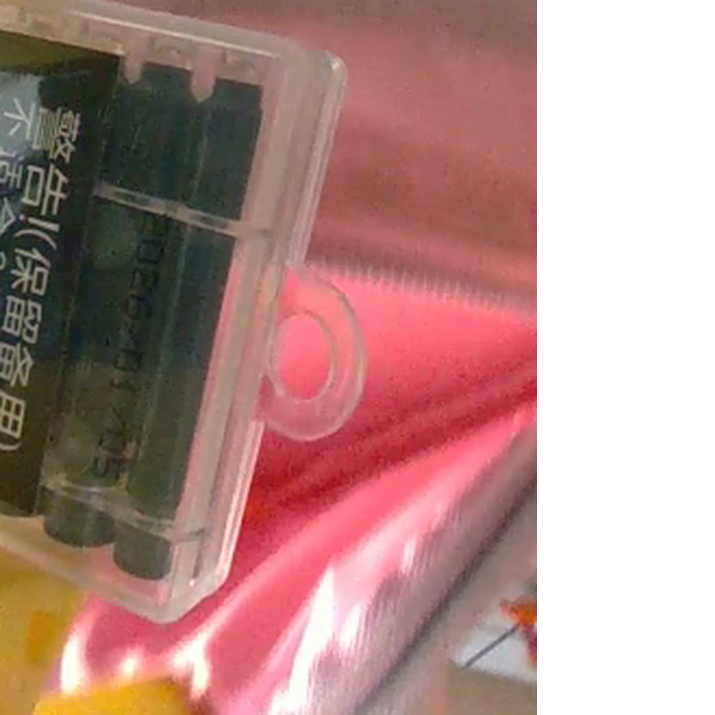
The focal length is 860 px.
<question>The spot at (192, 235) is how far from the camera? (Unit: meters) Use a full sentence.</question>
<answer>Seen from the camera, the spot at (192, 235) lies at a depth of 0.075 meters.</answer>
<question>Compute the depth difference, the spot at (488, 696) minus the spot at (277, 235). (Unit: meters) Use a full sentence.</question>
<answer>Relative to the camera, the spot at (488, 696) is deeper than the spot at (277, 235) by 0.732 meters.</answer>
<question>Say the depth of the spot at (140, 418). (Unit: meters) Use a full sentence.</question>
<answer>The depth of the spot at (140, 418) is 0.080 meters.</answer>
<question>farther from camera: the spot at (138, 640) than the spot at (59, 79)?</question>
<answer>yes</answer>
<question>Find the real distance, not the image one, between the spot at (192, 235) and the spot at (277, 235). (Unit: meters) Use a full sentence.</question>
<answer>The spot at (277, 235) lies at a distance from the spot at (192, 235) of about 0.008 meters.</answer>
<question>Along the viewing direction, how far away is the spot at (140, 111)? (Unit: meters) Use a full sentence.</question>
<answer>The depth of the spot at (140, 111) is 0.075 meters.</answer>
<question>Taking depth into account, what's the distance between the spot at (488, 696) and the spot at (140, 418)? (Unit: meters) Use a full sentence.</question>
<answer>The Euclidean distance from the spot at (488, 696) to the spot at (140, 418) measures 0.813 meters.</answer>
